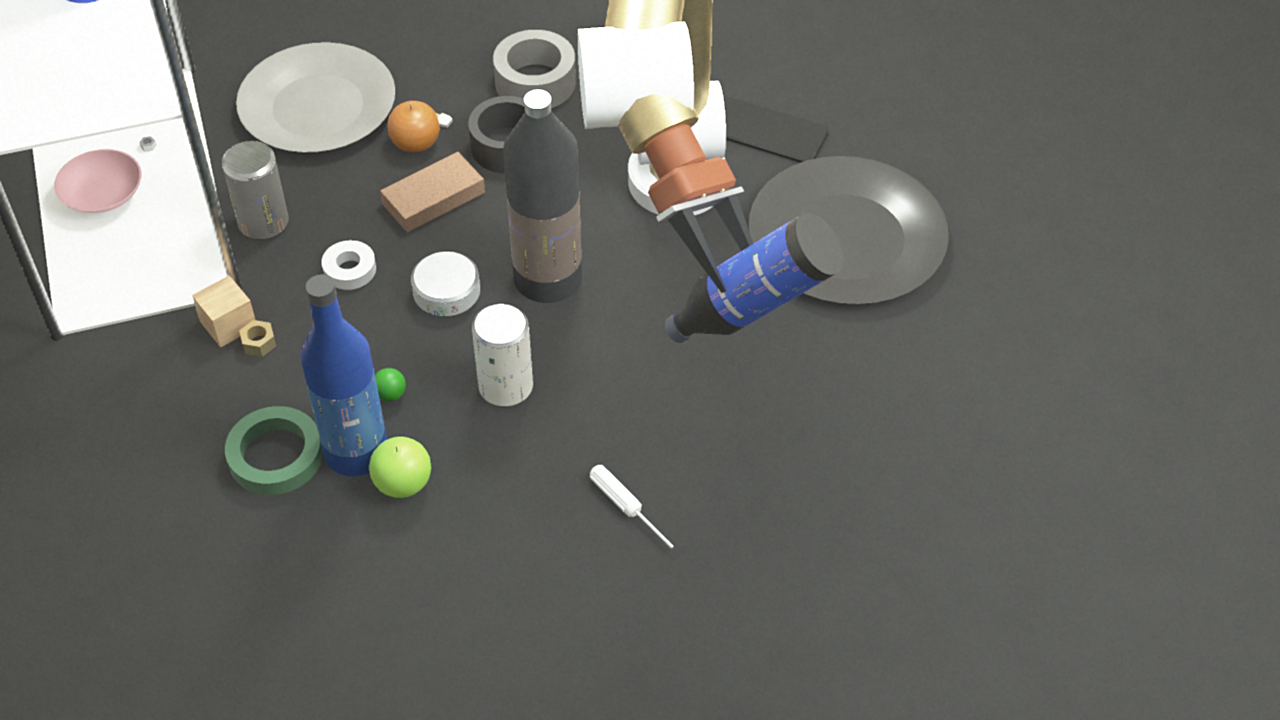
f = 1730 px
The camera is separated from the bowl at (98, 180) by 7.6 feet.
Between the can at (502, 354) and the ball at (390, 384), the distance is 0.5 feet.
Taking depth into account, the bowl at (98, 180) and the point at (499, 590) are 2.8 feet apart.
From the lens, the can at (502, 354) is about 6.6 feet away.
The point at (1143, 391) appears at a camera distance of 6.9 feet.
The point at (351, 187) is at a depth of 7.6 feet.
